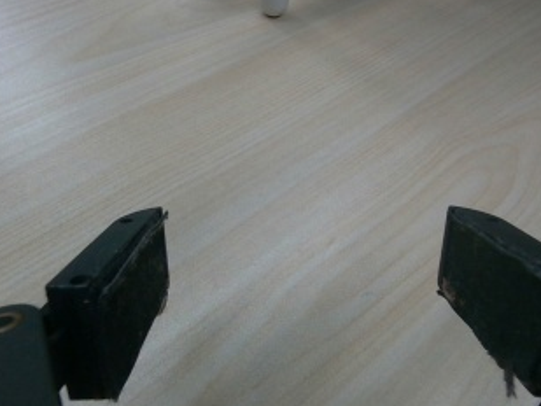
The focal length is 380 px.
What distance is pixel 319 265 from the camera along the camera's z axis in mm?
141

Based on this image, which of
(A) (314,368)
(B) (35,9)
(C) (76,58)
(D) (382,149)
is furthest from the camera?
(B) (35,9)

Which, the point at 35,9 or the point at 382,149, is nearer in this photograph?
the point at 382,149

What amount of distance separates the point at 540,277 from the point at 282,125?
0.435 ft

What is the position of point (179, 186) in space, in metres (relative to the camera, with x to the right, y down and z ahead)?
(-0.038, -0.007, 0.158)

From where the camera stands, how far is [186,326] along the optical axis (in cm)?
12.7

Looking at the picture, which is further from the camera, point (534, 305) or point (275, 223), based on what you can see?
point (275, 223)

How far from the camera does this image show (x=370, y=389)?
0.389 ft

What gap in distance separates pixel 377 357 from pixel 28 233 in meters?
0.133

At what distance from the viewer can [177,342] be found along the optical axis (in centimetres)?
12.4

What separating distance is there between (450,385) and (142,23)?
0.764ft

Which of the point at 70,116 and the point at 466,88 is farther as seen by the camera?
the point at 466,88

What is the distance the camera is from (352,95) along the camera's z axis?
0.195 meters

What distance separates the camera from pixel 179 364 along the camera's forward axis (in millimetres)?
120

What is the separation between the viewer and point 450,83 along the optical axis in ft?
0.673

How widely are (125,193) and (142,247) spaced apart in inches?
3.14

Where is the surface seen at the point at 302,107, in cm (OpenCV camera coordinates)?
(1.6, -4.7, 18.8)

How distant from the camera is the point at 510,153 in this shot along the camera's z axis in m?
0.178

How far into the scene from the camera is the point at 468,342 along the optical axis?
0.128 metres

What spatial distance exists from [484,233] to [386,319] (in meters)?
0.063

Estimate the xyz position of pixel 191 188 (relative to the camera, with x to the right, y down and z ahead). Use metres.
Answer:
(-0.033, -0.006, 0.158)

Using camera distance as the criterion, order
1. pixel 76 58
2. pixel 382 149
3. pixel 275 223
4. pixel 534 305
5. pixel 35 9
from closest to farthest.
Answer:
pixel 534 305, pixel 275 223, pixel 382 149, pixel 76 58, pixel 35 9
